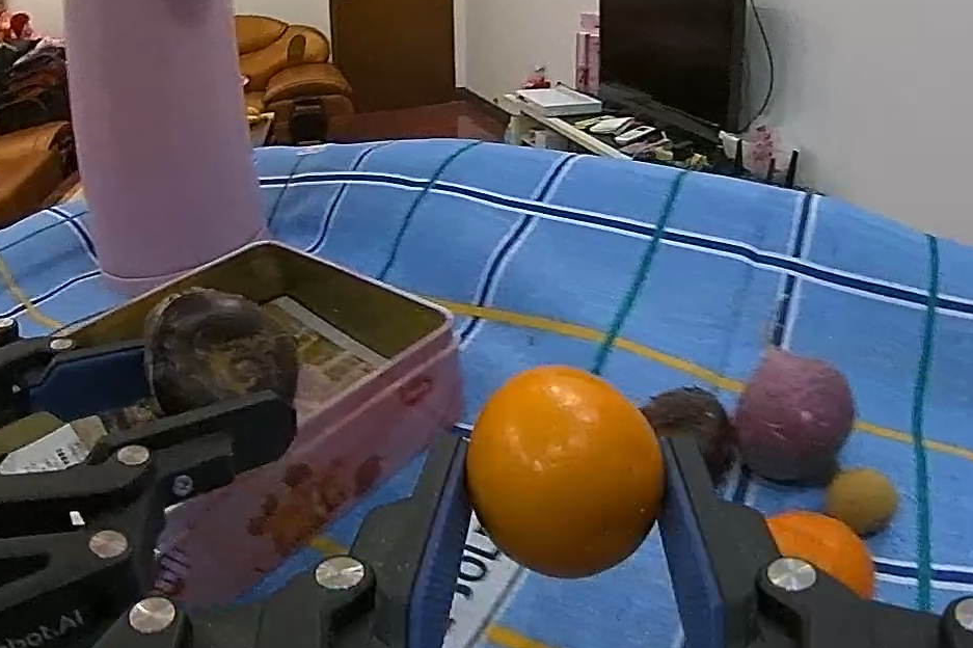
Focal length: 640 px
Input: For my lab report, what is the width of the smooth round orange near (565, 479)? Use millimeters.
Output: About 35 mm, judging by the image.
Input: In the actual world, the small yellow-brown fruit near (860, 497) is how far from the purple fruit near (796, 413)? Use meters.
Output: It comes to 0.040 m.
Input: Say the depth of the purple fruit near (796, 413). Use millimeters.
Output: 218 mm from the camera.
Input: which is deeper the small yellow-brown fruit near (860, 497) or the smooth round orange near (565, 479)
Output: Farther: the small yellow-brown fruit
